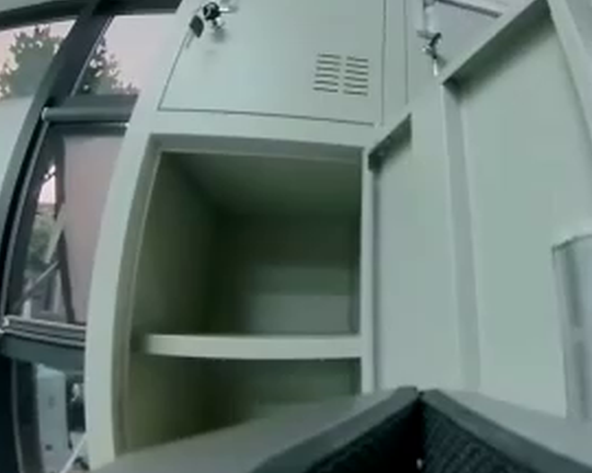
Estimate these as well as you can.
Q: Is it more than 31 centimetres from the camera to the spot at pixel (501, 307)? Answer in JSON.
A: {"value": false}
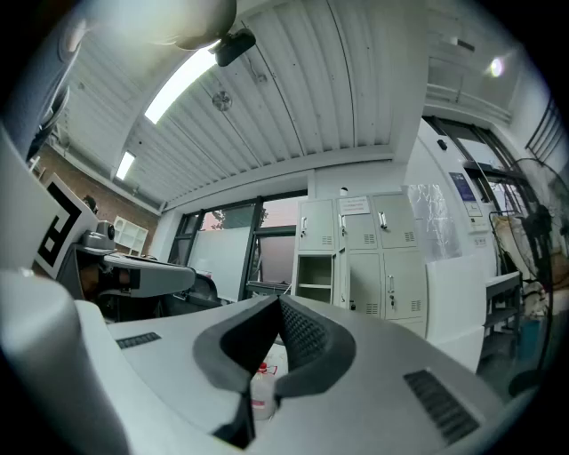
Q: Is it more than 96 centimetres from the camera to the spot at pixel (258, 256)? Answer in JSON.
A: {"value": true}
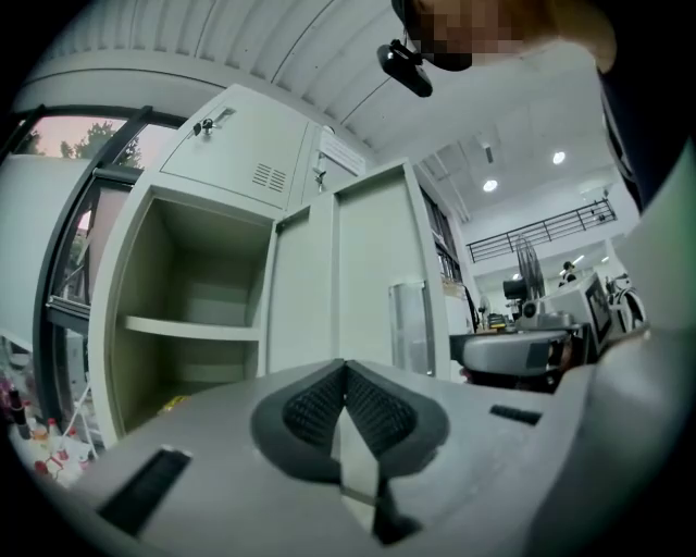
Q: Is it more than 300 centimetres from the camera to the spot at pixel (477, 231)? Answer in JSON.
A: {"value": true}
